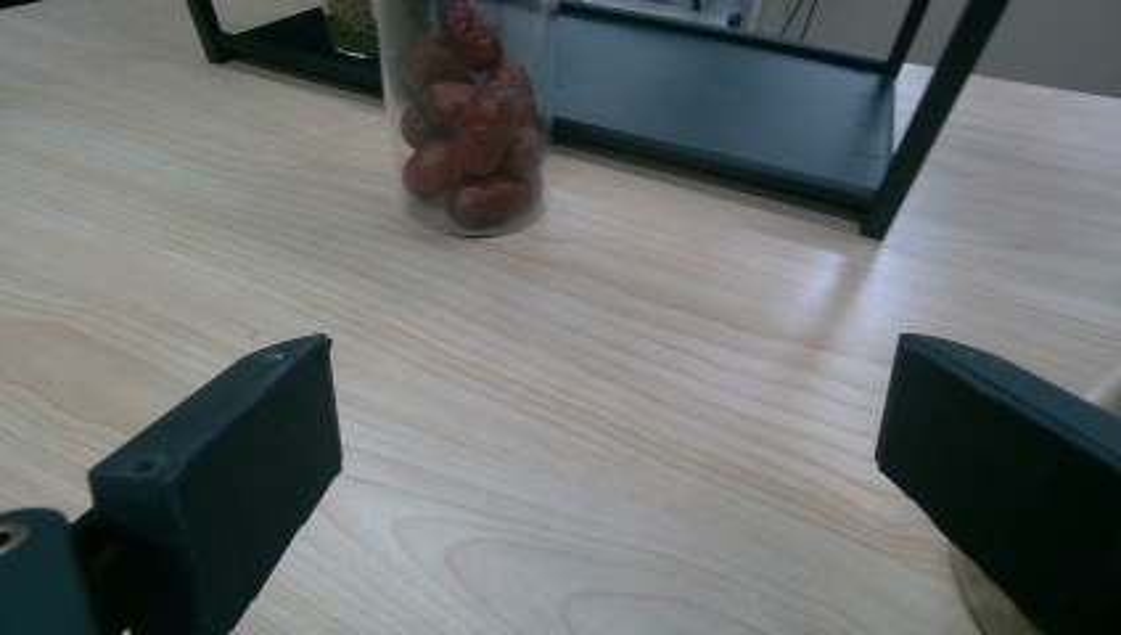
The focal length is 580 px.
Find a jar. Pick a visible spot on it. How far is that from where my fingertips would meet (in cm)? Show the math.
Where the fingertips would meet: at (604, 350), depth ≈ 11.2 cm
Jar: at (463, 46), depth ≈ 19.2 cm
Forward = object depth − fingertip depth = 19.2 − 11.2 = 8.0 cm
Right of the fingertips ≈ -4.1 cm
Down from the fingertips ≈ -9.7 cm
Total distance = √(forward² + right² + down²) = √(8.0² + (-4.1)² + (-9.7)²) = 13.2 cm
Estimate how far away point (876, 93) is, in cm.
34.8
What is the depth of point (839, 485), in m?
0.16
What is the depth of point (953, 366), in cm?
7.7
